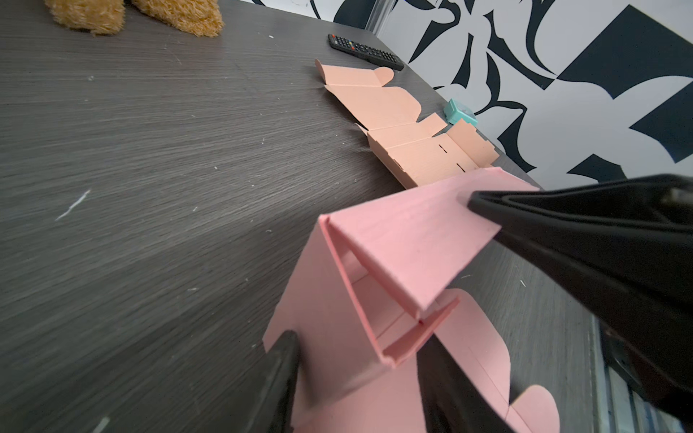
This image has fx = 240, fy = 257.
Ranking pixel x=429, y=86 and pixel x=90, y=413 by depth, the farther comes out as pixel x=429, y=86.
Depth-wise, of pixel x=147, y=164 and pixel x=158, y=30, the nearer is pixel x=147, y=164.
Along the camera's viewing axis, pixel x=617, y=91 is 47.5 cm out.
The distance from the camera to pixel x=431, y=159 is 38.6 cm.
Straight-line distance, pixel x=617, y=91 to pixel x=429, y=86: 36.5 cm.
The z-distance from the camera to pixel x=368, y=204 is 9.2 cm.
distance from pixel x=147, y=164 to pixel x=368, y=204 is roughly 18.6 cm
